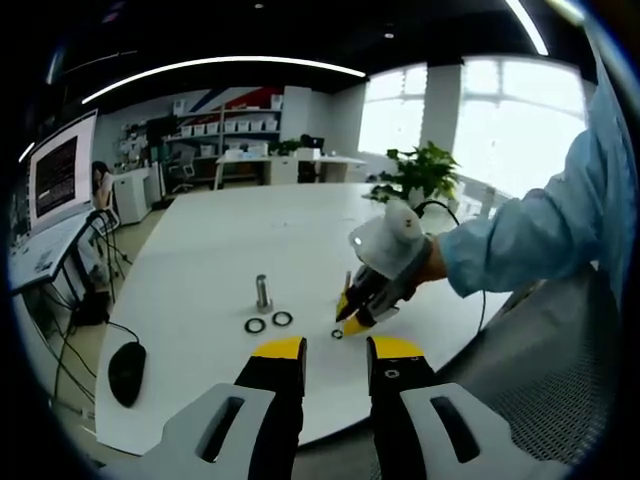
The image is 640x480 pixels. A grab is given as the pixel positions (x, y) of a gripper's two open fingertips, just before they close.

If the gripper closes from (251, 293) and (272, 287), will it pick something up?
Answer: Yes

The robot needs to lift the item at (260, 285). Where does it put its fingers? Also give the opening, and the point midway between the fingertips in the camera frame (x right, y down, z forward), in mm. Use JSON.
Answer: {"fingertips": [[252, 293], [273, 291]], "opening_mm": 36, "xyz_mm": [-118, 82, 333]}

